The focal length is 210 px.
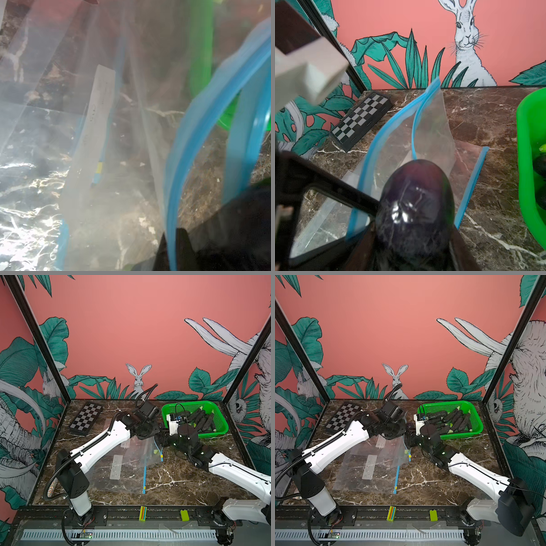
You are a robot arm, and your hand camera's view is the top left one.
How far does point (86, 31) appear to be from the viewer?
0.278 metres

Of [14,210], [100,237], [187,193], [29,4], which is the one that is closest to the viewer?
[29,4]

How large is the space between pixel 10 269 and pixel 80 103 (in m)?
0.199

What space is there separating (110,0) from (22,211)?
26.8 cm

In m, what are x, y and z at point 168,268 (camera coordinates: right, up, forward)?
(0.012, -0.041, 0.073)

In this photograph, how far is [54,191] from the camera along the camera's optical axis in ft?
0.961

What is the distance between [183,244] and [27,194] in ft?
0.816

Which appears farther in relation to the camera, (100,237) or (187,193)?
(187,193)

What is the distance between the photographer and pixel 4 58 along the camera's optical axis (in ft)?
0.855

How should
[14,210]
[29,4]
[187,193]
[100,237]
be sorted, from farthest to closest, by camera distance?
[187,193], [100,237], [14,210], [29,4]

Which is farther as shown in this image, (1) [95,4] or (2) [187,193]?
(2) [187,193]

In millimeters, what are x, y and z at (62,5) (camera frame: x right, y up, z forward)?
(-85, 148, 267)

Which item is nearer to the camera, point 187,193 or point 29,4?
point 29,4

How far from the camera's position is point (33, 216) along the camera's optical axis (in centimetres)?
29.0

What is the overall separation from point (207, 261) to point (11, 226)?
271 mm

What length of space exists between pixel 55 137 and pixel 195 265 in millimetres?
245

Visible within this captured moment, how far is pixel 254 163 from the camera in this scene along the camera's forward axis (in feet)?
0.270

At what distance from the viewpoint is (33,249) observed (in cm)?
29.5

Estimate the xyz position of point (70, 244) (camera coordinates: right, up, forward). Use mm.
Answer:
(-79, -131, 306)

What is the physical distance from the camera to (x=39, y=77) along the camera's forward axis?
27.2 cm

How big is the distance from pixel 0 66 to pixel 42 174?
123 millimetres

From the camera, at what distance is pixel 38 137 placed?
0.919 ft

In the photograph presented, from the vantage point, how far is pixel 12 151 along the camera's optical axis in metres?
0.275
